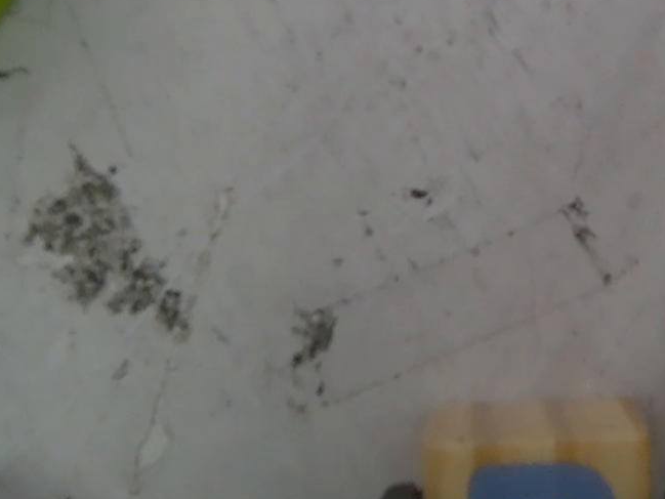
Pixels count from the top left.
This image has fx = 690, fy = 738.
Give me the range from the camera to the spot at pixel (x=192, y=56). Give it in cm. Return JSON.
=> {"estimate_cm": 11.1}
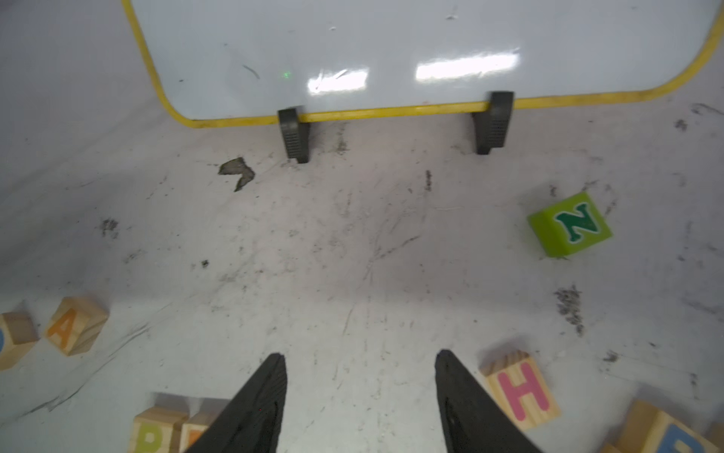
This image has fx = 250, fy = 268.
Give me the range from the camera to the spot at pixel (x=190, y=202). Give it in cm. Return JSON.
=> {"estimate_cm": 21.3}
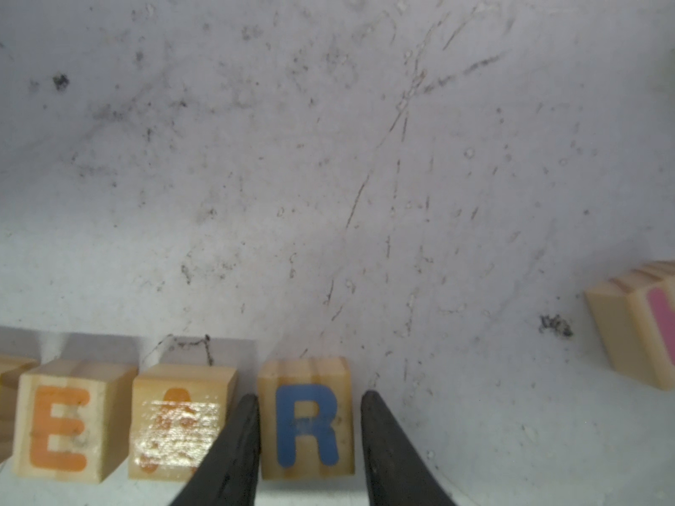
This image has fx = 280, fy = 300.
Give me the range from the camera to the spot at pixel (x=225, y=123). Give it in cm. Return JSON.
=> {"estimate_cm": 10.2}
